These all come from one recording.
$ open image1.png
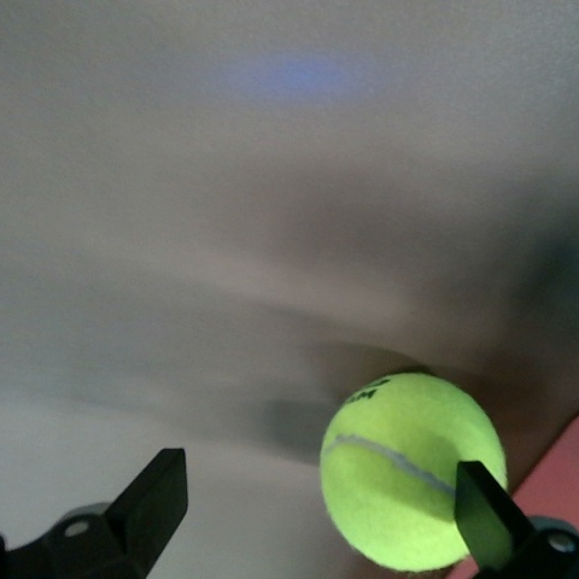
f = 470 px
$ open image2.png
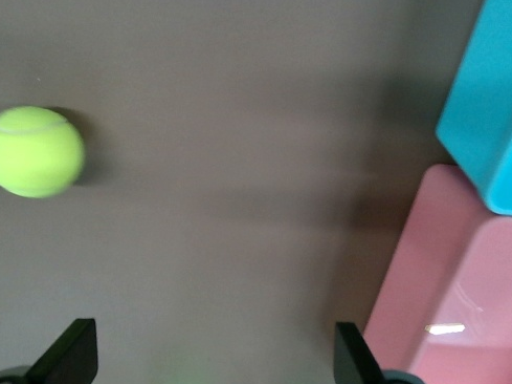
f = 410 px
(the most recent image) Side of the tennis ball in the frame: left.
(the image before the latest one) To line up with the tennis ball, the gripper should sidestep right.
